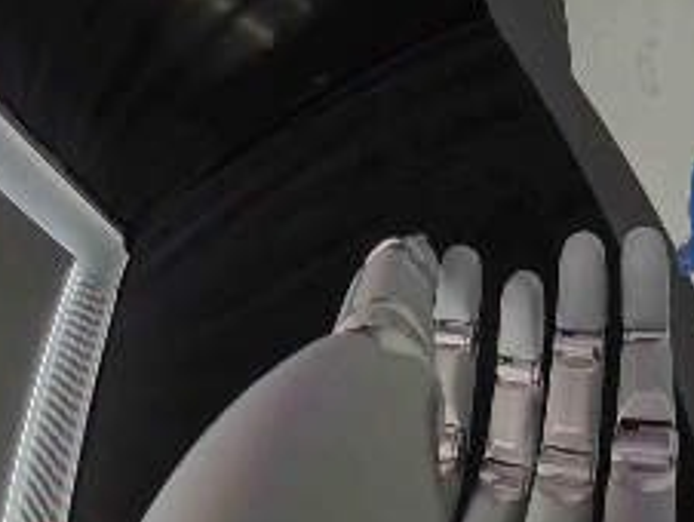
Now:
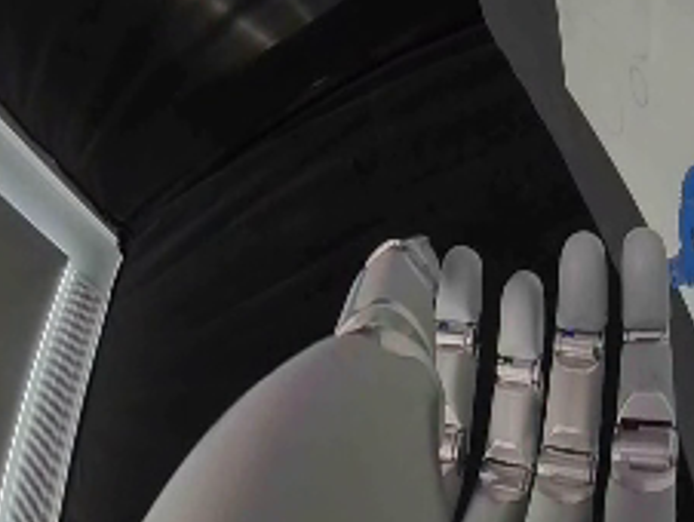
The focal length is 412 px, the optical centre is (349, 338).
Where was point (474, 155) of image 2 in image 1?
[480, 148]
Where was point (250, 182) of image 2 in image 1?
[255, 180]
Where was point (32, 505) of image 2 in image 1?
[41, 503]
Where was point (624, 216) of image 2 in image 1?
[633, 206]
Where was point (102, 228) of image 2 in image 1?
[109, 228]
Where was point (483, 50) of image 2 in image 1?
[487, 43]
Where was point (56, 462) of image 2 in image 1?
[66, 458]
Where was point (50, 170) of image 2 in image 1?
[55, 171]
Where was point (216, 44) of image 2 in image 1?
[219, 42]
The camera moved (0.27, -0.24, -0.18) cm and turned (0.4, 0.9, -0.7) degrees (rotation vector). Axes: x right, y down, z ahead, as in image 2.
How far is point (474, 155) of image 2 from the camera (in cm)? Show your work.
Same point in image 1: (480, 148)
Lens distortion: too large to triangulate
Depth ~ 82.0 cm
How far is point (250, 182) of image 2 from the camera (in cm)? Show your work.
Same point in image 1: (255, 180)
Lens distortion: too large to triangulate
Depth ~ 120.0 cm
